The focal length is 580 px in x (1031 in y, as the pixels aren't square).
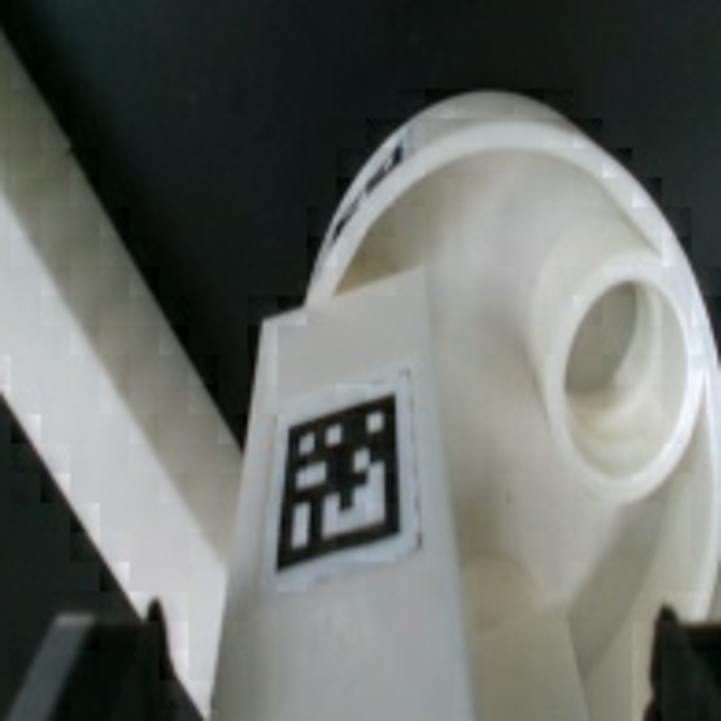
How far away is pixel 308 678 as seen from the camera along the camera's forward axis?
7.9cm

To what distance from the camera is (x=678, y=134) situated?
0.469ft

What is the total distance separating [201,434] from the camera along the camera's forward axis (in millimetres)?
152

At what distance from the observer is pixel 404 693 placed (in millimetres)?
74

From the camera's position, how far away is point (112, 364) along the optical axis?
13.3 centimetres

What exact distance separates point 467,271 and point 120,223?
0.090 m

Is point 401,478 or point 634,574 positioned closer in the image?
point 401,478

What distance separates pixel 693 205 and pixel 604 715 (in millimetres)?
76

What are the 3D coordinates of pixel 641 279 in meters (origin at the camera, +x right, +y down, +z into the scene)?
(0.058, -0.009, 0.120)

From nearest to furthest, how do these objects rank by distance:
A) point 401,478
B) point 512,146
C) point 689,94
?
1. point 401,478
2. point 512,146
3. point 689,94

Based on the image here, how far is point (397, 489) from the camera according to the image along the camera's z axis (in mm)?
92

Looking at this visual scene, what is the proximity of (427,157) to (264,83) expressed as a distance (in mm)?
50

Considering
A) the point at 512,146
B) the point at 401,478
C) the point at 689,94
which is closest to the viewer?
the point at 401,478

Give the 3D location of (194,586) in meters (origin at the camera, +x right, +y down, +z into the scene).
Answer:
(-0.040, 0.030, 0.141)

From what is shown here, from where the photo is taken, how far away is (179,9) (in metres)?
0.143

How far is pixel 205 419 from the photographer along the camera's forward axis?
157 mm

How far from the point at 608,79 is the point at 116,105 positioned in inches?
4.79

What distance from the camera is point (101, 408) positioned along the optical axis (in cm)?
13.2

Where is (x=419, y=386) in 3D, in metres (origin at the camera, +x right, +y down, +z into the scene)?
(0.010, 0.003, 0.103)

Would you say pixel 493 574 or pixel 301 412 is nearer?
pixel 301 412

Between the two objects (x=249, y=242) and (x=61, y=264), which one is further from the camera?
(x=249, y=242)
